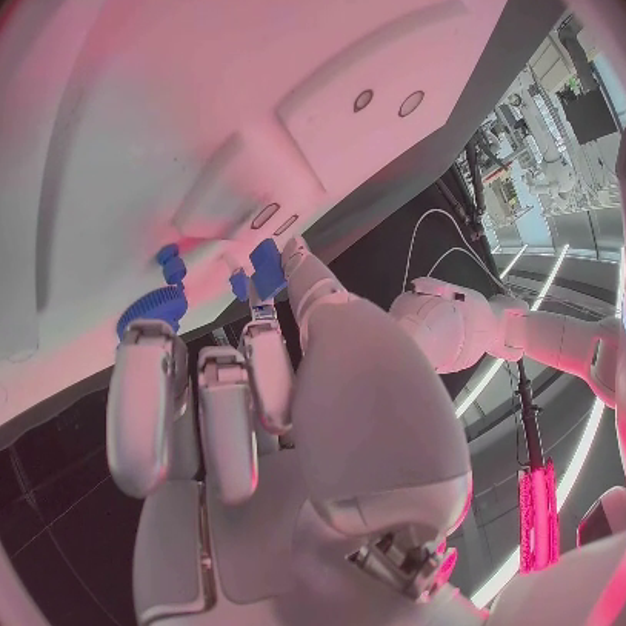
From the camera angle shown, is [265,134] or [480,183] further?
[480,183]

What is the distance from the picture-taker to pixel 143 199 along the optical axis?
65 millimetres

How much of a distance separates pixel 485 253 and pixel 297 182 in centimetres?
74.6

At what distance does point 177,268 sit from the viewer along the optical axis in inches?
4.07

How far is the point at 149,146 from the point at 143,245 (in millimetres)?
50

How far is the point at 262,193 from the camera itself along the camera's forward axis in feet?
0.373

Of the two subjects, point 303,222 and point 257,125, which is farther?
point 303,222

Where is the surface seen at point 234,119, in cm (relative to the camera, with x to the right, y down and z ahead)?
(-3.1, -6.3, 6.7)

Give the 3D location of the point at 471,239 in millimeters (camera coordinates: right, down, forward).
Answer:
(535, -206, 569)

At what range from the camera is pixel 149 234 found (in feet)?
0.273

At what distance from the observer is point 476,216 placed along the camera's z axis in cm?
53.2

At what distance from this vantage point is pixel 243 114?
0.221 feet

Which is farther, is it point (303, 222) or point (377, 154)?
point (303, 222)

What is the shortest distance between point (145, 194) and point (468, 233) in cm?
80.5

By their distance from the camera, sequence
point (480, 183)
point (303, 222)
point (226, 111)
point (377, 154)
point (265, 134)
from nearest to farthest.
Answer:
point (226, 111)
point (265, 134)
point (377, 154)
point (303, 222)
point (480, 183)

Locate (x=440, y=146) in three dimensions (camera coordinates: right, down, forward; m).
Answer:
(0.200, -0.212, 0.253)

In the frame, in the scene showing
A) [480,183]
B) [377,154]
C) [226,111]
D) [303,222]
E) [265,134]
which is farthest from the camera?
[480,183]

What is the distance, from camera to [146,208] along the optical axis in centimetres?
7.0

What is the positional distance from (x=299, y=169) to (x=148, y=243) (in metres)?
0.096

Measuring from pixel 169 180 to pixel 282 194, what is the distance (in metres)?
0.075

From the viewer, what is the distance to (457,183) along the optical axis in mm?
584

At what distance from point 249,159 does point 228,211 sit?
0.095 feet

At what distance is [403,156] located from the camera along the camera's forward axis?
0.210 meters
